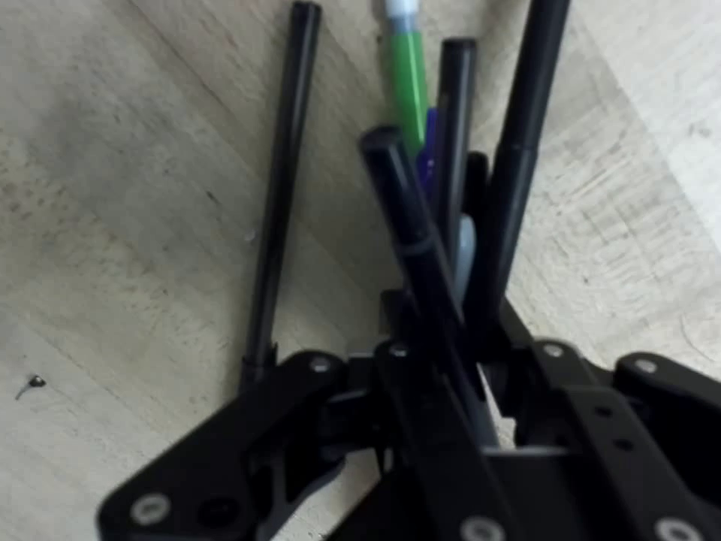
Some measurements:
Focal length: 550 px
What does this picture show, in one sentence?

A black robotic gripper is reaching over a bunch of pens or markers, most of them black, on a pale wood-grain surface.

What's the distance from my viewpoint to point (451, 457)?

86mm

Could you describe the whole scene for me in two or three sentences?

Seen from above, a black gripper with visible screws comes in from the bottom of the view. Several slim black pens or markers are bunched around its jaws, with a green one and a bit of purple among them, while another black one lies apart to the left. Everything is on a light, greyish wood-grain surface with a small dark speck near the left edge.

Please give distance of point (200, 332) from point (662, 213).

147mm

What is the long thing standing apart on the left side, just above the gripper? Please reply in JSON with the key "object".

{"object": "black pen or marker"}

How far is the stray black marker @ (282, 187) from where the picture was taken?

154mm

